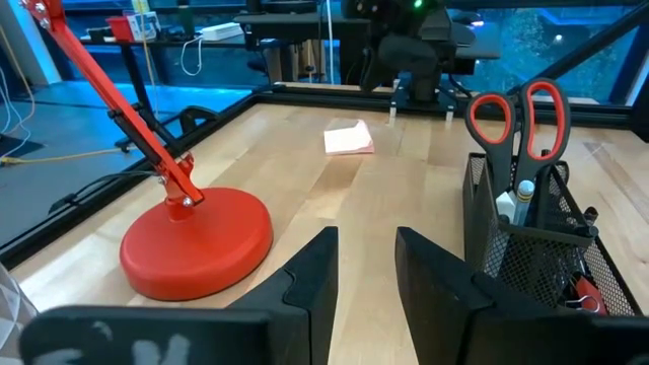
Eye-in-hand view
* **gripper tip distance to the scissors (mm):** 209
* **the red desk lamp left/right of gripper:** left
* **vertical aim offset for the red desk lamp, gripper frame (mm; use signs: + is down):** +102
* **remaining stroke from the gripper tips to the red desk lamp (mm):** 177
